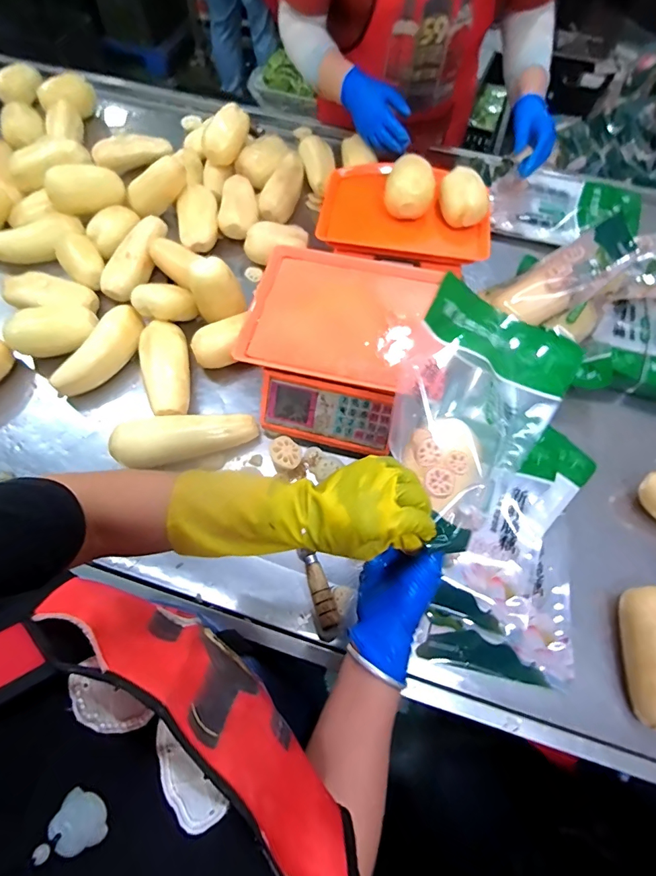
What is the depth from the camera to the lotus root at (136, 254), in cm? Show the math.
Edges: (161, 219), (110, 299)
Actual size across the view ≈ 17.6 cm
Apparent size = sqrt((161 - 110)^2 + (299 - 219)^2) = 95 px
Focal length ≈ 410 px
Depth = focal length * actual size / apparent size = 410 * 17.6 / 95 = 76.0 cm
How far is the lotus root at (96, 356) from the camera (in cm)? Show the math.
Edges: (135, 311), (61, 396)
Actual size across the view ≈ 18.3 cm
Apparent size = sqrt((135 - 61)^2 + (396 - 311)^2) = 113 px
Depth = focal length * actual size / apparent size = 410 * 18.3 / 113 = 66.4 cm
